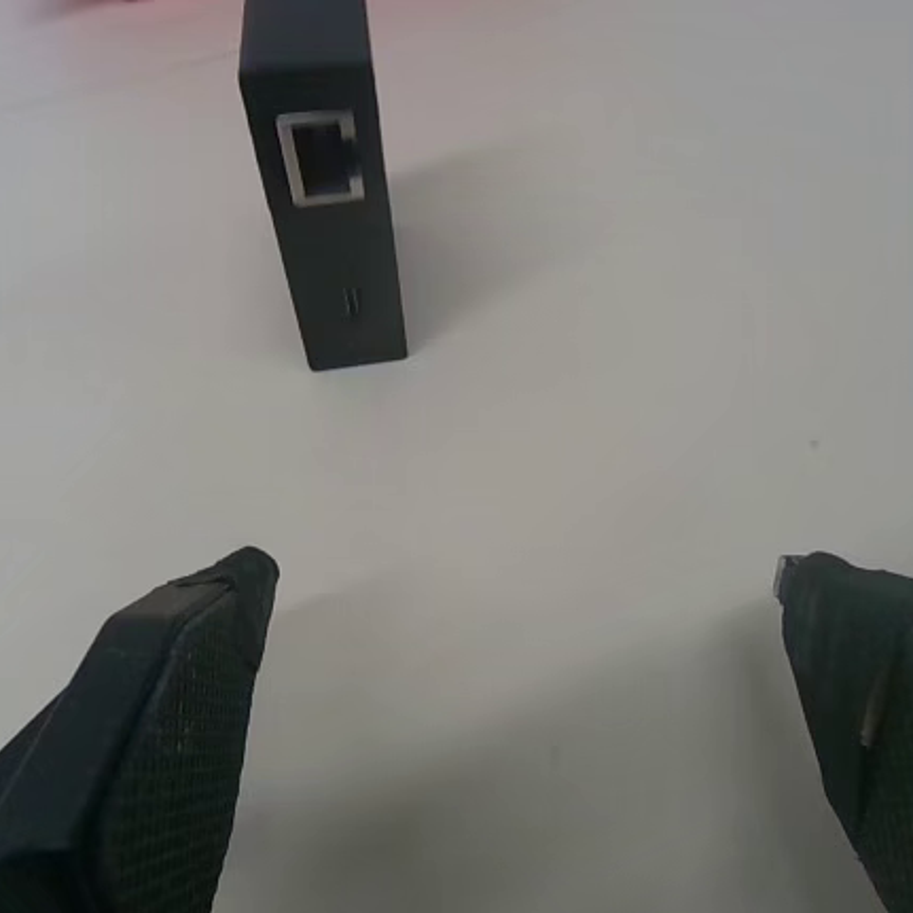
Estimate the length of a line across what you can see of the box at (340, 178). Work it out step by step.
Real size ≈ 2.0 cm
Endpoints: (265, 188), (384, 173)
Size in pixels = √((384 - 265)² + (188 - 173)²) = 120 px
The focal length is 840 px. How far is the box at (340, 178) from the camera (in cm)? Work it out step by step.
Distance = focal length × real size / size in pixels = 840 × 2.0 / 120 = 14.0 cm
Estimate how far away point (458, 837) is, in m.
0.11
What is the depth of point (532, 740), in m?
0.12
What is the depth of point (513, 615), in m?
0.13
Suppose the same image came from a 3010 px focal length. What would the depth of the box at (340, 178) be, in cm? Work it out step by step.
Distance = focal length × real size / size in pixels = 3010 × 2.0 / 120 = 50.2 cm
